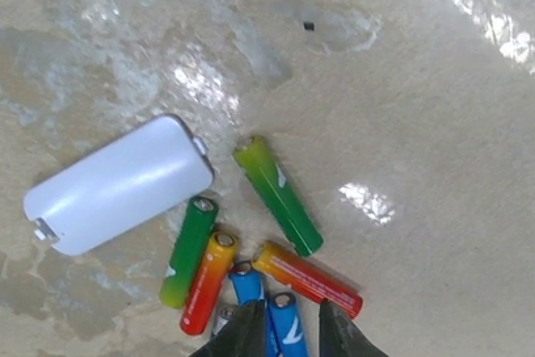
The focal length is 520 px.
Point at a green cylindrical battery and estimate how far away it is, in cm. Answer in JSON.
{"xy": [255, 158], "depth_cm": 15.6}
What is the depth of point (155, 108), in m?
0.157
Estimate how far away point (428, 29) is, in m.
0.143
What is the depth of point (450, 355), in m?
0.211
